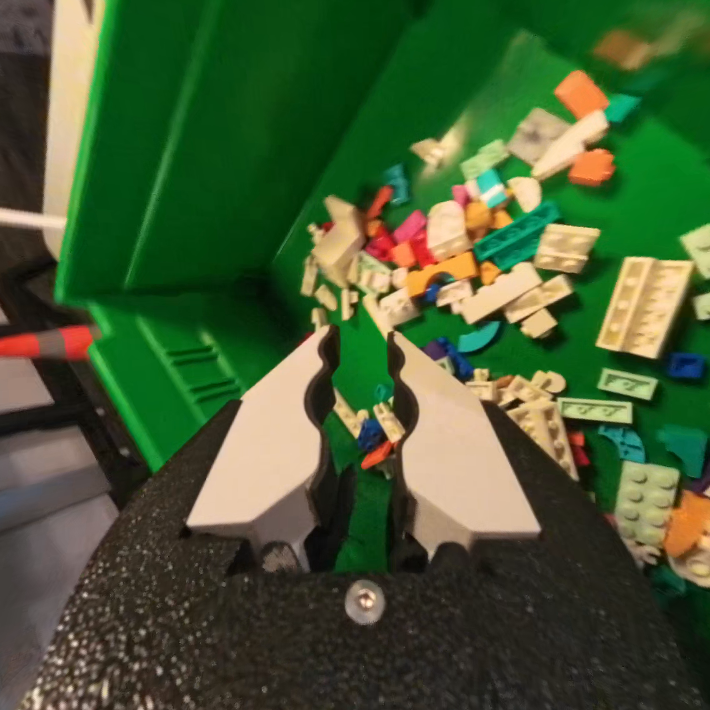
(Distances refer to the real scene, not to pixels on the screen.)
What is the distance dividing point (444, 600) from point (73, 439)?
111.82 inches

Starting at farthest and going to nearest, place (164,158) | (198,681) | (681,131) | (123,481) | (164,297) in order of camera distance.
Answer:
1. (123,481)
2. (164,297)
3. (164,158)
4. (681,131)
5. (198,681)

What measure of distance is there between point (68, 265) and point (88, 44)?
29.0cm

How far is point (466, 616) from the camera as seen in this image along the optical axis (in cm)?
4.6

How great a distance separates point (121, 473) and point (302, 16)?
52.16 inches

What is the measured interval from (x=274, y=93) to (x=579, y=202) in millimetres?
131

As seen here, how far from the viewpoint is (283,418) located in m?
0.09

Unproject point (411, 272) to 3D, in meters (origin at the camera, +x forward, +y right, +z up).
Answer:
(0.169, 0.028, 0.041)

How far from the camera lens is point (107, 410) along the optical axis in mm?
2118

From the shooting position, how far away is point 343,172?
0.597ft

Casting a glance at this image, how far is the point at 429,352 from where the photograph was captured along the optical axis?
0.16 metres

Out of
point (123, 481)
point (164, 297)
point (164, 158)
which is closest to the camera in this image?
point (164, 158)

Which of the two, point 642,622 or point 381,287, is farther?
point 381,287

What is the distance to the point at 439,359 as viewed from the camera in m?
0.16

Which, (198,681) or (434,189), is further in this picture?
(434,189)

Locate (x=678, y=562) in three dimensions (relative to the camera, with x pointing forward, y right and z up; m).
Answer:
(0.122, 0.124, -0.079)

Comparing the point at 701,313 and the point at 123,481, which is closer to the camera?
the point at 701,313

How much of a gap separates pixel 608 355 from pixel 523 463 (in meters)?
0.08

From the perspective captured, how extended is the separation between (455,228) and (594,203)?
50 millimetres

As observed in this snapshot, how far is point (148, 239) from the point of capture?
163mm

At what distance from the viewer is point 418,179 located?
16.1 cm

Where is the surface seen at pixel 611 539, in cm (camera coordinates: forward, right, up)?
(6.0, 4.7, -3.4)

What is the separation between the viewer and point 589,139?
12.1 centimetres
